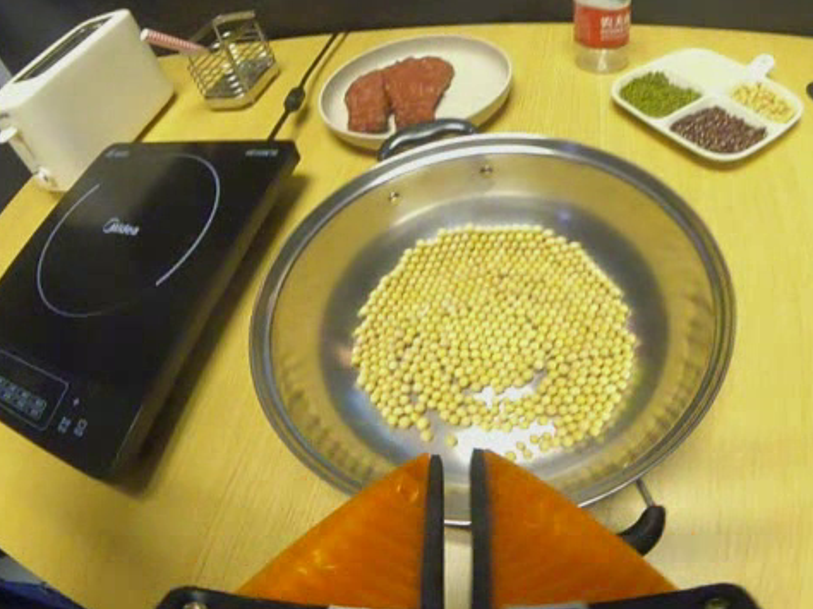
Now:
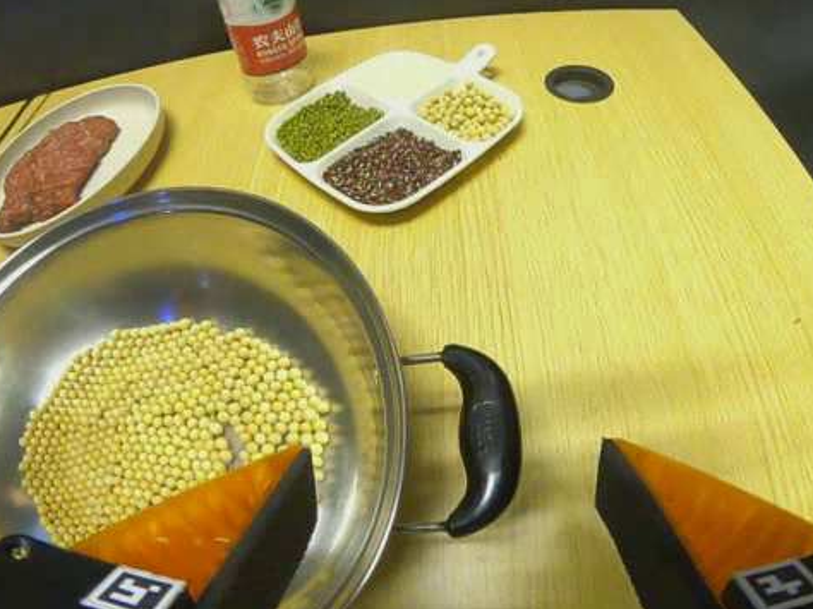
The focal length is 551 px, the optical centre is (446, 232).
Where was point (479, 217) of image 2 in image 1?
[781, 178]
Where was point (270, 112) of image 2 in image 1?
[603, 78]
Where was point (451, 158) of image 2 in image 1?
[760, 133]
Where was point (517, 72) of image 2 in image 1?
[784, 80]
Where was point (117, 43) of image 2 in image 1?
[429, 1]
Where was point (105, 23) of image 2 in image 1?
out of view
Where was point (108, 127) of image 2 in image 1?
[446, 67]
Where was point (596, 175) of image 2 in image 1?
out of view
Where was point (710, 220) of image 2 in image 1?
out of view
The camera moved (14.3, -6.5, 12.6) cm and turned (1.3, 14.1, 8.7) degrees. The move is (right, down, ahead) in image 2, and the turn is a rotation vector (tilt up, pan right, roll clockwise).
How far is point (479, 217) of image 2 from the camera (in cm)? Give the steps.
In image 1: (781, 178)
Lens distortion: too large to triangulate
Depth by eye ≈ 32.2 cm
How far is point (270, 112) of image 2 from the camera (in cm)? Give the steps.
In image 1: (603, 78)
Lens distortion: too large to triangulate
Depth by eye ≈ 43.8 cm
